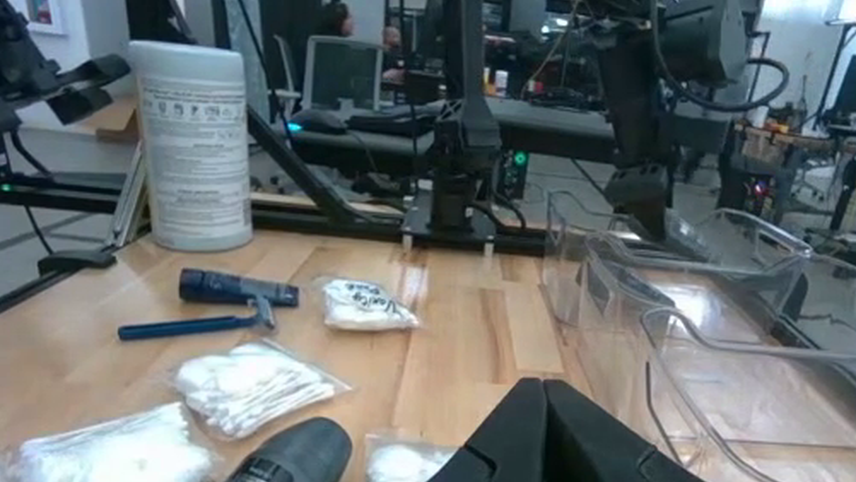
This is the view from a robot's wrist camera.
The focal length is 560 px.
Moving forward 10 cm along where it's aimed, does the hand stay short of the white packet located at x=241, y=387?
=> yes
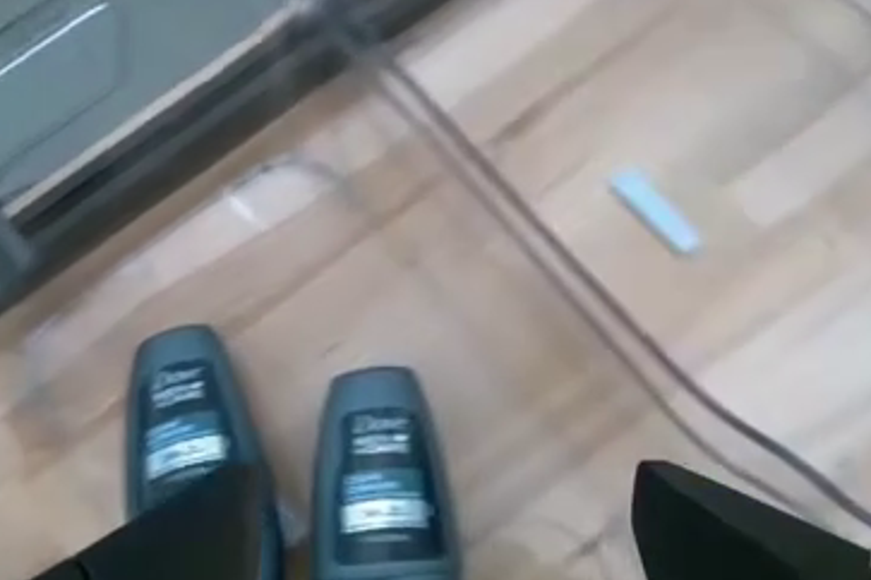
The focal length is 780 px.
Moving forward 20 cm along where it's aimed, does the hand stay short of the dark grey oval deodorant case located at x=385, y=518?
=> no
